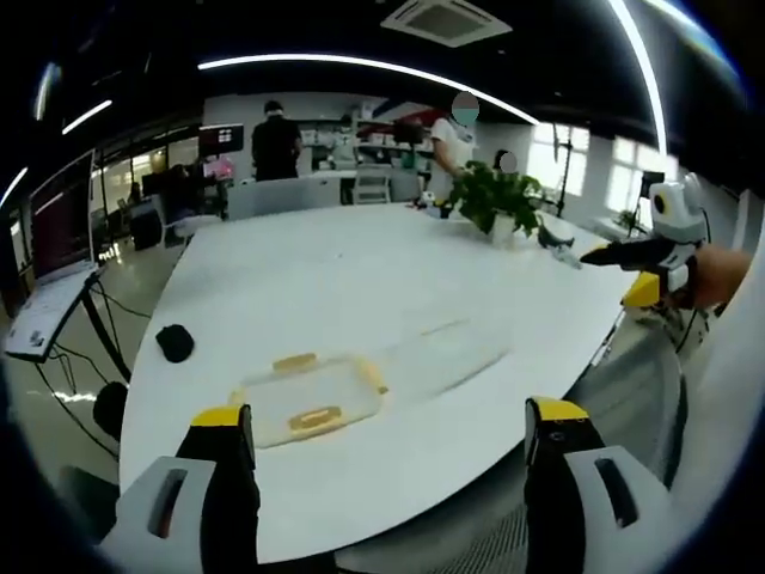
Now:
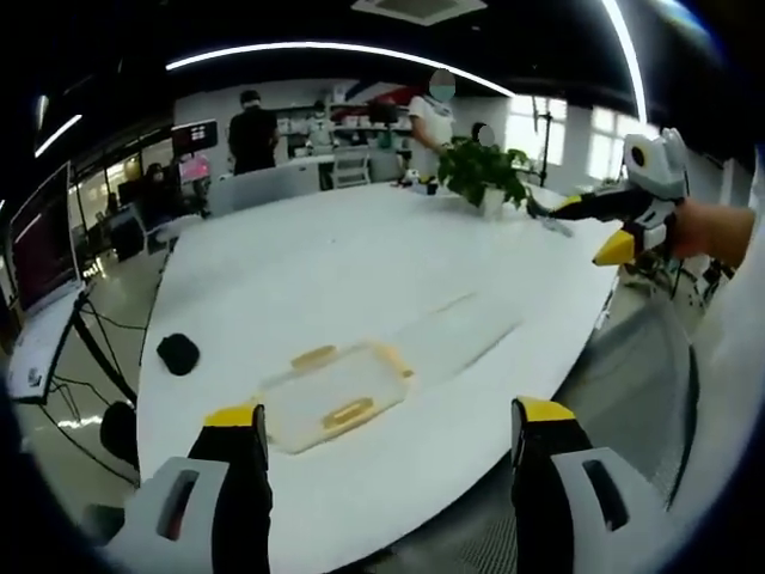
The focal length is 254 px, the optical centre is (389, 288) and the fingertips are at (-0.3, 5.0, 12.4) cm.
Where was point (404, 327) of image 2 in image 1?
[390, 345]
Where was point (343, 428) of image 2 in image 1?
[312, 432]
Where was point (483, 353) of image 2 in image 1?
[467, 378]
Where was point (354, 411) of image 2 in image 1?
[321, 418]
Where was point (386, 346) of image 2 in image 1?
[368, 361]
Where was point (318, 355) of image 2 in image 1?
[299, 362]
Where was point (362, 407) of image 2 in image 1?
[330, 414]
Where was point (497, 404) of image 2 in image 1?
[473, 429]
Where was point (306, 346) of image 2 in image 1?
[292, 351]
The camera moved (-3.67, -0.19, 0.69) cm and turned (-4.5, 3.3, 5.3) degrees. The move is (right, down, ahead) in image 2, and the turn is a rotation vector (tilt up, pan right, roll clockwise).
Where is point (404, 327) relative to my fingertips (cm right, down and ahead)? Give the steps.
Same point in image 1: (390, 345)
Lens distortion: small
Without the rotation = (390, 345) rotated by (4.5, -3.3, -5.3) degrees = (380, 325)
Shift in x = 380 − 404 = -24 px
Pixels from centre = 380 − 389 = -9 px
Depth = (focal length × move right − pixels from centre × move ahead) ÷ shift = (254 × (-3.67) − (-9) × 0.69) ÷ (-24) = (-932.18 − (-6.21)) ÷ (-24) = -925.97 ÷ (-24) = 38.6 cm
Right of the camera = (x − centre x) × depth ÷ focal length = (404 − 389) × 38.6 ÷ 254 = 2.3 cm
Down from the camera = (y − centre y) × depth ÷ focal length = (327 − 288) × 38.6 ÷ 254 = 5.9 cm
Offset = (right, down, depth) − fingertips = (2.3, 5.9, 38.6) − (-0.3, 5.0, 12.4) = (2.6, 0.9, 26.2) cm
Would the fingertips close on that exact spot? no
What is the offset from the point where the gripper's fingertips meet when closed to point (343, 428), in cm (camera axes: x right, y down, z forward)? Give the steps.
Same point in image 1: (312, 432)
Lens distortion: too large to triangulate
Depth ≈ 24.0 cm
Right of the camera ≈ -4.9 cm
Down from the camera ≈ 15.1 cm
Offset = (right, down, depth) − fingertips = (-4.9, 15.1, 24.0) − (-0.3, 5.0, 12.4) = (-4.6, 10.1, 11.6) cm
Would the fingertips close on that exact spot? no
